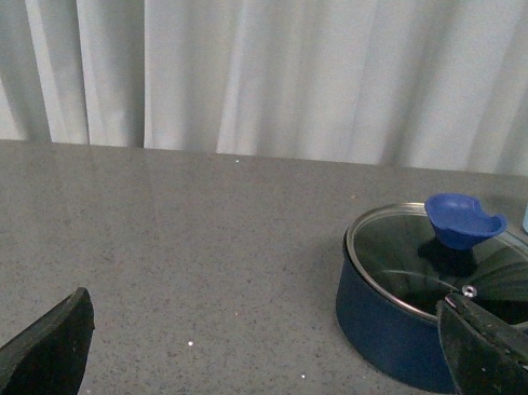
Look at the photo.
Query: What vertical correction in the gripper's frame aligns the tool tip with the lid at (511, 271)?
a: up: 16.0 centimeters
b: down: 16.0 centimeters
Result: b
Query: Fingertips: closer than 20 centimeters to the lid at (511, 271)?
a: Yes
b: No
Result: b
